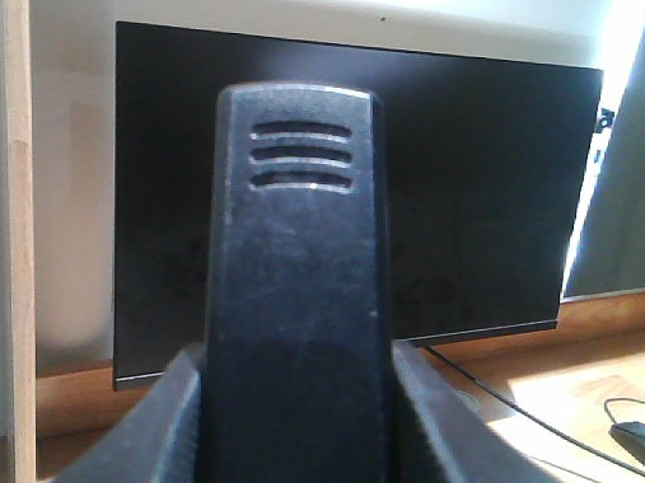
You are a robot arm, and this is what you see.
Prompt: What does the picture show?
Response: A dark, elongated object with three slot-like grooves near its top is held up close to the camera, in front of a large black monitor on a wooden desk.

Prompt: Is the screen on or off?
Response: The screen looks off, as it is completely dark.

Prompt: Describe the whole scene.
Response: A large black monitor stands on a wooden desk against a pale wall, with bright light falling on the right side. In front of it, a dark, long object with three grooves near its top fills the middle of the view, between blurry grey gripper fingers. A black cable runs across the desk, and a small dark corded item sits at the right edge.

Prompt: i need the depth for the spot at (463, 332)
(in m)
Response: 0.741

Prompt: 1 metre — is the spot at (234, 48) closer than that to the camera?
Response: Yes

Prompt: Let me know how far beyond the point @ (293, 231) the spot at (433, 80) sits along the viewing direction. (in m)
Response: 0.516

